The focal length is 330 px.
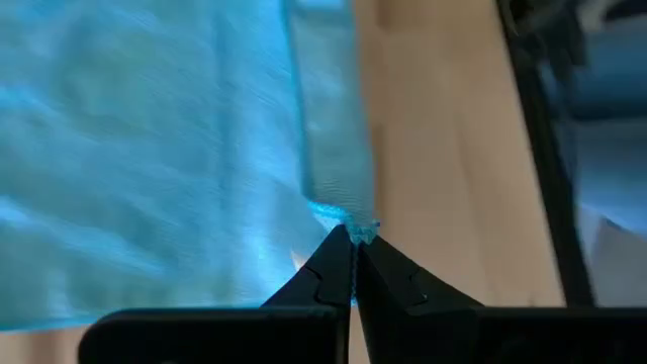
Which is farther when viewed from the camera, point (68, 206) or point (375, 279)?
point (68, 206)

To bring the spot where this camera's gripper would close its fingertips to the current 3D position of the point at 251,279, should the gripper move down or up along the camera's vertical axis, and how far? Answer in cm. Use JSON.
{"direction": "down", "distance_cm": 4.0}

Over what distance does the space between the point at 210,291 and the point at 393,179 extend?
138 mm

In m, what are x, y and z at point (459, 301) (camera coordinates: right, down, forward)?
(0.025, 0.022, 0.060)

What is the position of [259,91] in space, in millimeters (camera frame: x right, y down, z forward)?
(-45, -63, 221)

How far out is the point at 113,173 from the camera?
0.207m

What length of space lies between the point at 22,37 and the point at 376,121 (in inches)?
9.43

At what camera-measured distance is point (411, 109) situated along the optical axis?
23.2 centimetres

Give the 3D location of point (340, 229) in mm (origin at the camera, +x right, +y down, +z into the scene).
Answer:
(4, 13, 100)

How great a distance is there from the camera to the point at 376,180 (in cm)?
22.2

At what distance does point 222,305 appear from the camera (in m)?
0.198

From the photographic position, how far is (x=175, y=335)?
35 millimetres

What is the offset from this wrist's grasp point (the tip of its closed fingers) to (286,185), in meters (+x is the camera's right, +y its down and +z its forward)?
(-0.036, -0.019, 0.103)

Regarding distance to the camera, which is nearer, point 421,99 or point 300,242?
point 300,242

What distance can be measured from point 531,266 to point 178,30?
28.9 cm

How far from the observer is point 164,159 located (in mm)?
211

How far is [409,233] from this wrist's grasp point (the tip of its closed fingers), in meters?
0.117

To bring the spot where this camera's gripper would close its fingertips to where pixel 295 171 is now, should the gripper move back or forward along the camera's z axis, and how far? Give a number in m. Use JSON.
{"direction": "forward", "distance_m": 0.104}

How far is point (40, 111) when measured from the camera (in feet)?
0.683

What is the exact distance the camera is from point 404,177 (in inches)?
8.78

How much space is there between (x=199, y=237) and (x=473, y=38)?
0.241 meters

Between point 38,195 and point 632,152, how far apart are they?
1.287 feet

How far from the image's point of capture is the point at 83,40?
0.710 feet

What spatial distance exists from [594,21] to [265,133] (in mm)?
224
